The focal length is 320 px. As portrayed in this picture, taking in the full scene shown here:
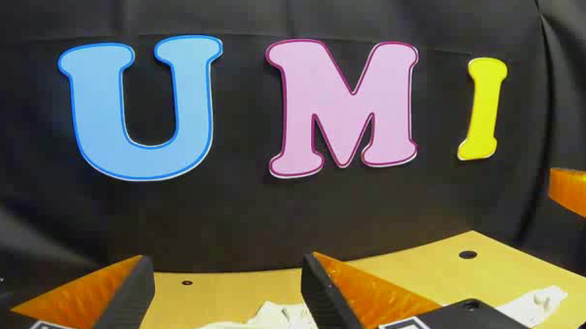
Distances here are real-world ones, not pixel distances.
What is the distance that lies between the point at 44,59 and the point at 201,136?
0.39 meters

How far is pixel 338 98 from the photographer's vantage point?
0.63 metres

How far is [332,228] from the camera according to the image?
2.435 feet

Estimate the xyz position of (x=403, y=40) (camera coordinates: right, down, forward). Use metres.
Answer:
(0.271, -0.309, 0.642)

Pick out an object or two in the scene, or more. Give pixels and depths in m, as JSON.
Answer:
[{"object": "desk", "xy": [449, 265], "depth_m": 0.747}]

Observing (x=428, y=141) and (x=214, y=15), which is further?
(x=428, y=141)

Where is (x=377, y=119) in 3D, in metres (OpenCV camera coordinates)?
(0.190, -0.106, 0.665)

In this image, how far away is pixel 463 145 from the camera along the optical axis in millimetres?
755

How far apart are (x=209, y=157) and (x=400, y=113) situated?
1.429 ft

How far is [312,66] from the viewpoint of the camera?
1.965 ft

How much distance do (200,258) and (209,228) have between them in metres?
0.10

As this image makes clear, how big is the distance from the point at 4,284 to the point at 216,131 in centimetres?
71.6

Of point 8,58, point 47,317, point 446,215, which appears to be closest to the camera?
point 47,317

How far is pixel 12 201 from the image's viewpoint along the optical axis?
508 mm

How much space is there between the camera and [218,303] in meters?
0.62

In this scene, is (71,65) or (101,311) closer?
(101,311)

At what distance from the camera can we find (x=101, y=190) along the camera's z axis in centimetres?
58.0

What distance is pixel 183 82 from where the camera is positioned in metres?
0.54
